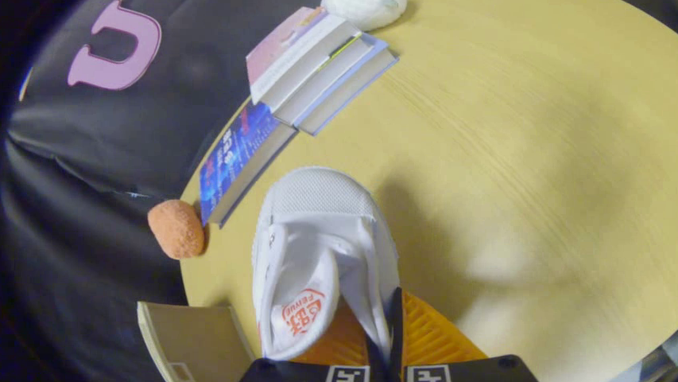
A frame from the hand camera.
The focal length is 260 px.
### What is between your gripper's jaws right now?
a white shoe

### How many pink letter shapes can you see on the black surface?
There is one pink letter shape.

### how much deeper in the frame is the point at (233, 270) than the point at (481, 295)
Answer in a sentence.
The point at (233, 270) is more remote from the camera than the point at (481, 295) by 24.6 cm.

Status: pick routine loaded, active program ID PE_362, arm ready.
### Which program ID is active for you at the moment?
PE_362

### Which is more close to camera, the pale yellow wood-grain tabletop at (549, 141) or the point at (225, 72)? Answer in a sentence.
Comparing the pale yellow wood-grain tabletop at (549, 141) with the point at (225, 72), the nearer to the camera is the pale yellow wood-grain tabletop at (549, 141).

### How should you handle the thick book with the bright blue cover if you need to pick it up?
Grip it firmly across its thickness so that it stays closed and doesn't slip.

